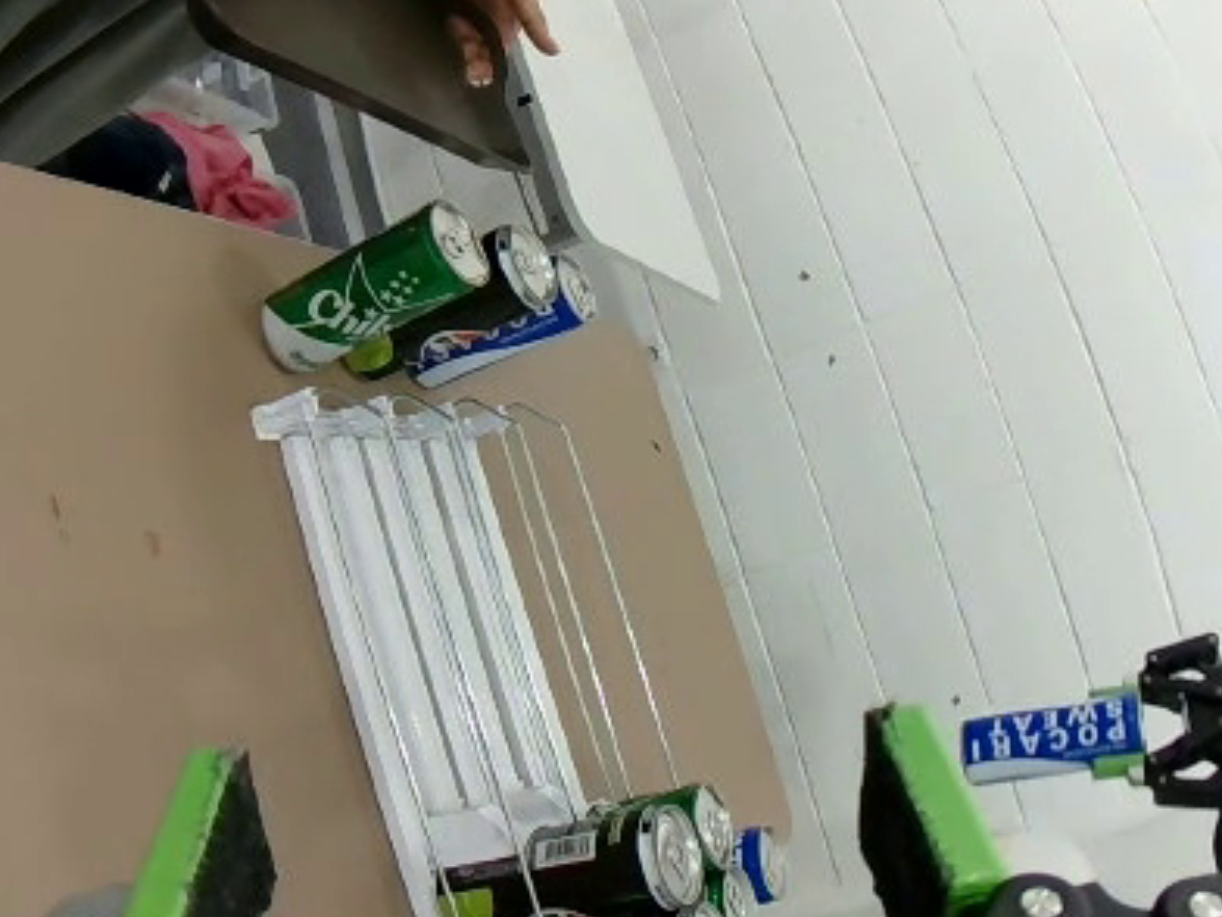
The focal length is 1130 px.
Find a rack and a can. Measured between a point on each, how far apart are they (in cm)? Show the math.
Rack: at (450, 519), depth ≈ 73.1 cm
Can: at (428, 260), depth ≈ 58.1 cm
Gap in the image plane ≈ 15.0 cm
Depth gap = 73.1 - 58.1 = 15.0 cm
Straight-line distance = sqrt(gap in the image plane^2 + depth gap^2) = sqrt(15.0^2 + 15.0^2) = 21.2 cm
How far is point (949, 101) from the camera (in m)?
2.079
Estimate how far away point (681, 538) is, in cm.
113.3
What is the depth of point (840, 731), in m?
2.072
